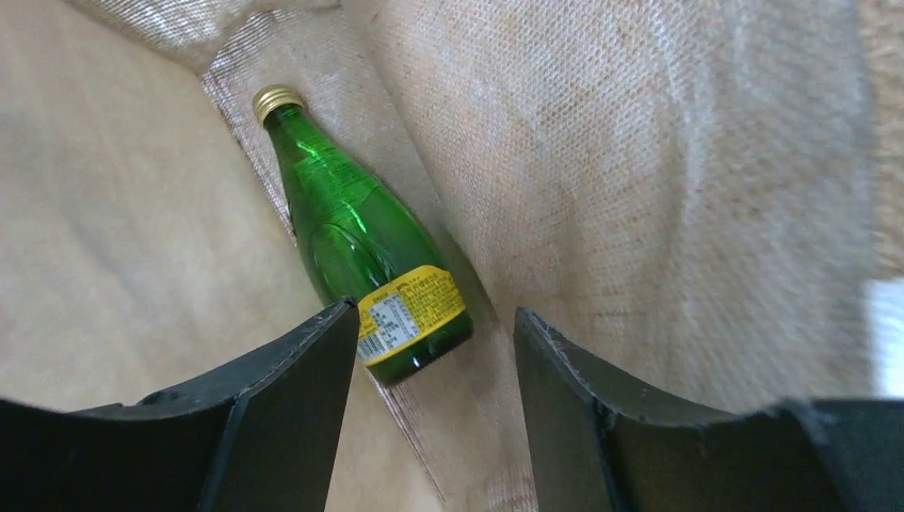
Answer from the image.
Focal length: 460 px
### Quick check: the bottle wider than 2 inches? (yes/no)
yes

